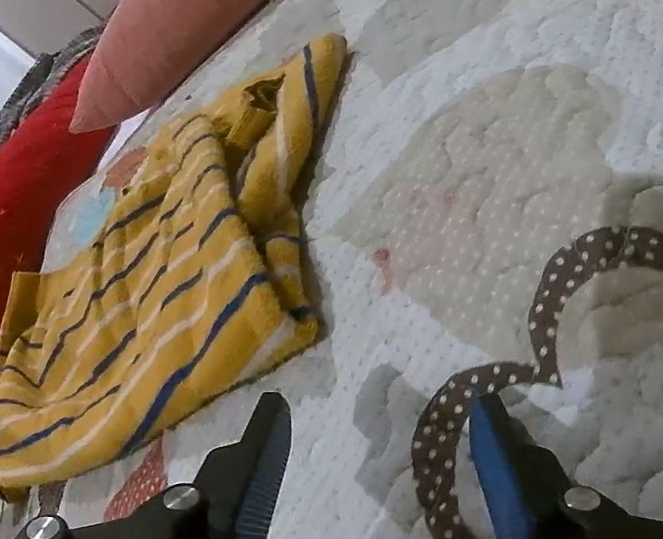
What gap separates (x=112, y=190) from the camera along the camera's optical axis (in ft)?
1.871

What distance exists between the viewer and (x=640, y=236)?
11.0 cm

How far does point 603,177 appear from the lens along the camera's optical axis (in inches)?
4.97

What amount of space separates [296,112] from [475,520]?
0.698ft

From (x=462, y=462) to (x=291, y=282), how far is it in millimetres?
96

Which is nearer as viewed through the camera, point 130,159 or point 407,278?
point 407,278

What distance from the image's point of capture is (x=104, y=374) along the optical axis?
26.5 centimetres

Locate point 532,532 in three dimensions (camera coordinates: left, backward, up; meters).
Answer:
(-0.032, -0.065, -0.043)

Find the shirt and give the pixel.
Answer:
[152,304]

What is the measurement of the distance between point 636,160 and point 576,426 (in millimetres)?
81

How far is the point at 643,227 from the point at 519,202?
4.4 centimetres

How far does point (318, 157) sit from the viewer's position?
9.69 inches

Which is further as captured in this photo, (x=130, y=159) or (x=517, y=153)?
(x=130, y=159)

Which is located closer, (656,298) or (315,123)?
(656,298)

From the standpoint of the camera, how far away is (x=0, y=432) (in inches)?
12.08

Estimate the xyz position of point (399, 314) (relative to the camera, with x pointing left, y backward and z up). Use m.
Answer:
(-0.022, -0.159, -0.015)

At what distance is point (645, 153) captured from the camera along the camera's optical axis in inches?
4.70

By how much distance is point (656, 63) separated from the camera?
0.130 meters
